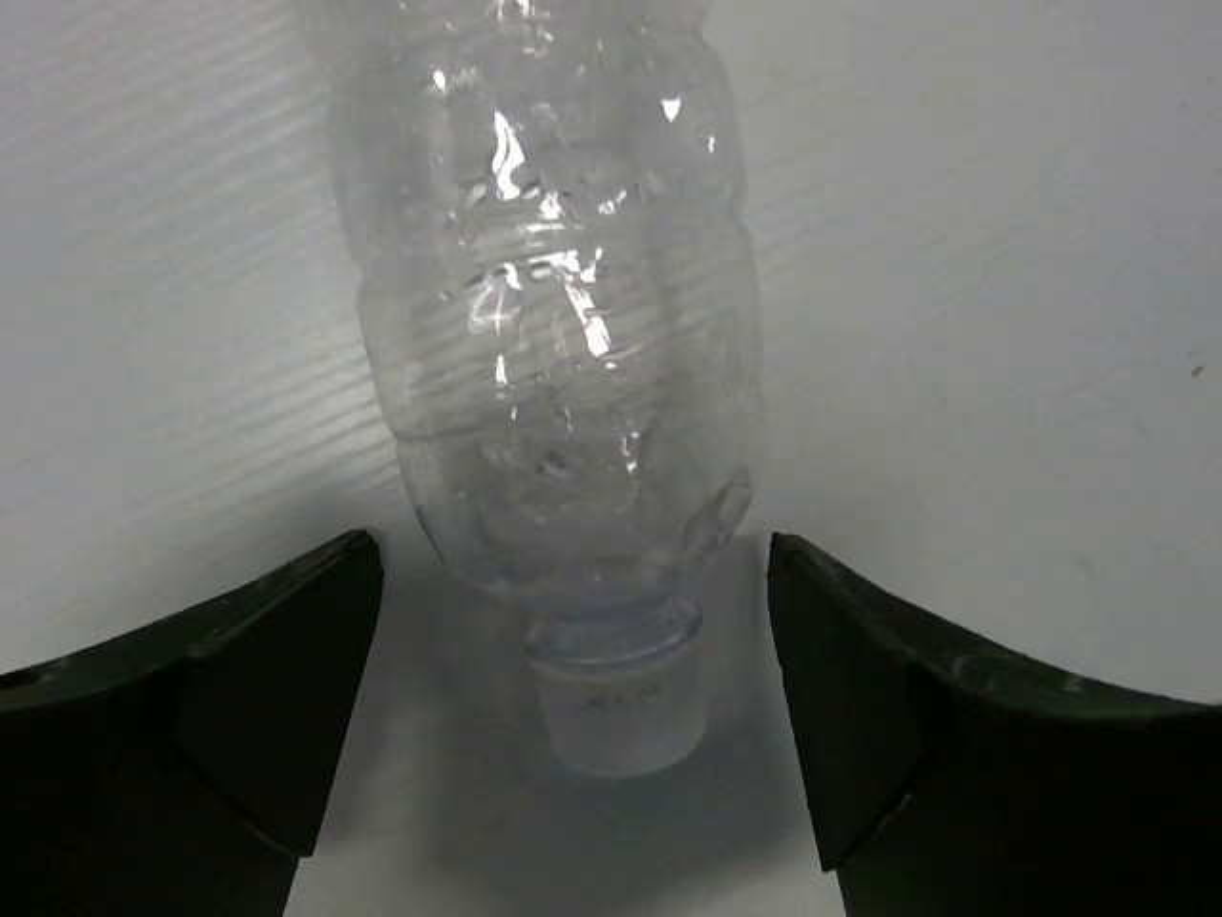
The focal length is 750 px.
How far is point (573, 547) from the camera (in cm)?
13.8
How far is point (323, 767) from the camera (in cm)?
12.3
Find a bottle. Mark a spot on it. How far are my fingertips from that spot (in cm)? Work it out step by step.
Where the fingertips would meet: pixel (569, 550), depth ~ 14.9 cm
Bottle: pixel (537, 153), depth ~ 13.9 cm
Ahead = object depth - fingertip depth = 13.9 - 14.9 = -1.0 cm
Right of the fingertips ~ -0.6 cm
Down from the fingertips ~ -7.5 cm
Distance = sqrt(ahead**2 + right**2 + down**2) = sqrt((-1.0)**2 + (-0.6)**2 + (-7.5)**2) = 7.6 cm
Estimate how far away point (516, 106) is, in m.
0.140
